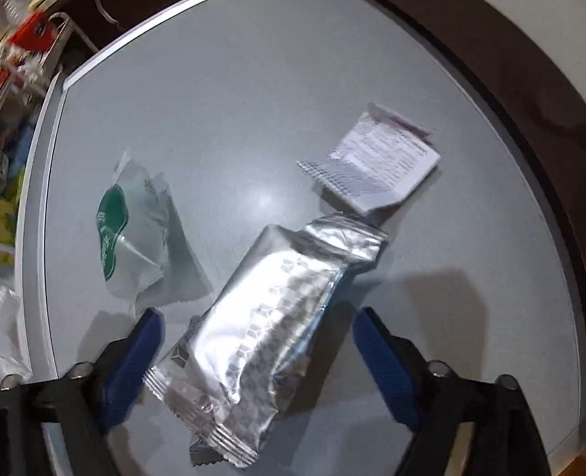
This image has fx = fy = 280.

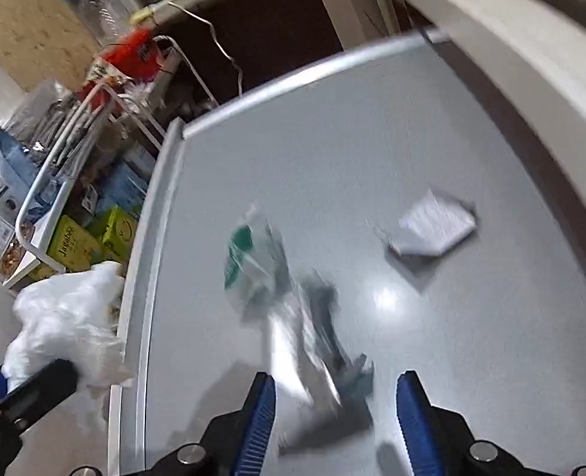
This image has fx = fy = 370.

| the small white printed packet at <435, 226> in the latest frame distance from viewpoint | 23.9 cm |
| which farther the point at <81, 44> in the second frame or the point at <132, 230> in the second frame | the point at <81, 44> in the second frame |
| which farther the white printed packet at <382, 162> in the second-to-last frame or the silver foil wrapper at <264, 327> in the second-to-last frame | the white printed packet |
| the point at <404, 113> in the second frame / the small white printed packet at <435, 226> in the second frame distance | 14.8 cm |
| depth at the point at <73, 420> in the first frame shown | 4.1 cm |
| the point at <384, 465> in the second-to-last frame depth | 9.6 cm |
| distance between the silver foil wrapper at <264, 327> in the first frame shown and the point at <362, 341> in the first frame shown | 3.8 cm |
